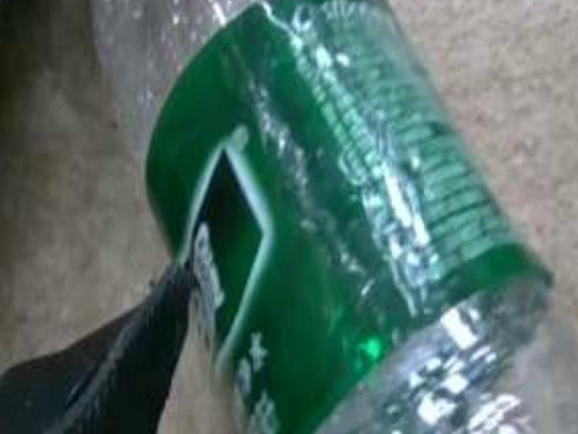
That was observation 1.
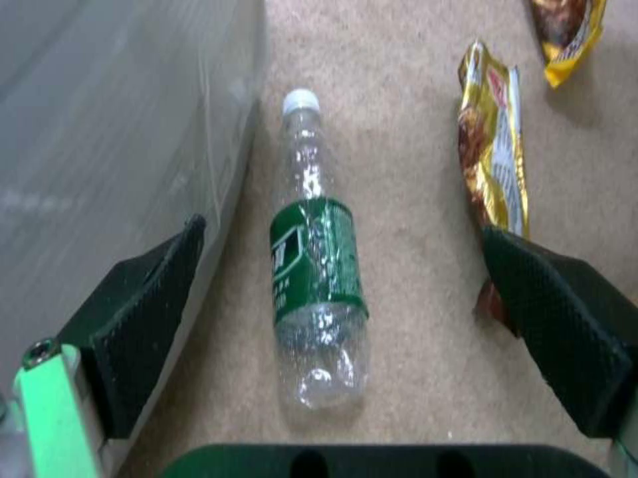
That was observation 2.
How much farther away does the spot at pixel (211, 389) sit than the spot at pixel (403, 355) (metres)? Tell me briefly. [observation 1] About 0.068 m further away.
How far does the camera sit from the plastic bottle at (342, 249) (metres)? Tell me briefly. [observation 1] Depth: 0.116 m.
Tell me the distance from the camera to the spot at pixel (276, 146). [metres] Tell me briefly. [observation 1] 0.126 m from the camera.
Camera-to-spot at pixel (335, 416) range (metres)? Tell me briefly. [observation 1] Somewhere near 0.112 m.
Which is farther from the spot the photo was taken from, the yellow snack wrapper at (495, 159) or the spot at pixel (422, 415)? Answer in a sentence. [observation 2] The yellow snack wrapper at (495, 159) is farther.
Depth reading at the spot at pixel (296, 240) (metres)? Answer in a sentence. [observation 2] Its depth is about 0.221 m.
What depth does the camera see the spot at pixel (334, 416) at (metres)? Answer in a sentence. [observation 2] It's 0.242 m away.
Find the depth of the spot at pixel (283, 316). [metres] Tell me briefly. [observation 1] About 0.119 m.
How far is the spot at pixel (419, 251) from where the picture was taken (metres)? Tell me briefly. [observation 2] About 0.285 m.
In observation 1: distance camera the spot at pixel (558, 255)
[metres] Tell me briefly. Around 0.175 m.
